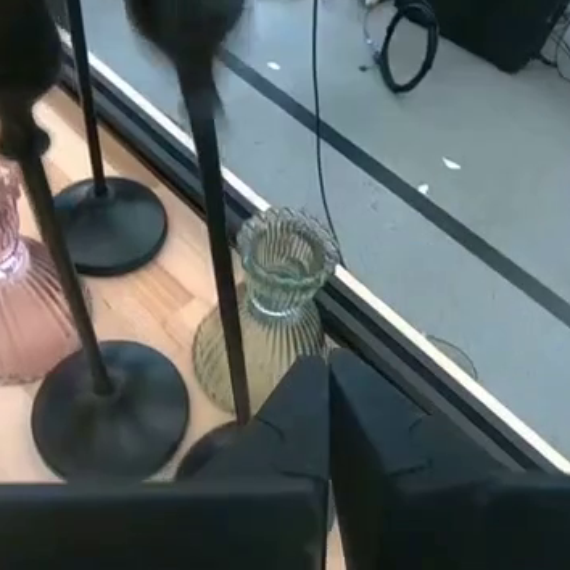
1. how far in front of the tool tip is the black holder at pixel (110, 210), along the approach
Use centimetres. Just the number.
20
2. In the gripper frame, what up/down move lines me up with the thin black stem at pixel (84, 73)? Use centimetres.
up 6
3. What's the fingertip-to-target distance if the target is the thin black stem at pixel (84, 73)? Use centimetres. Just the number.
17
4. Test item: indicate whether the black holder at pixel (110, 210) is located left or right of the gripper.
left
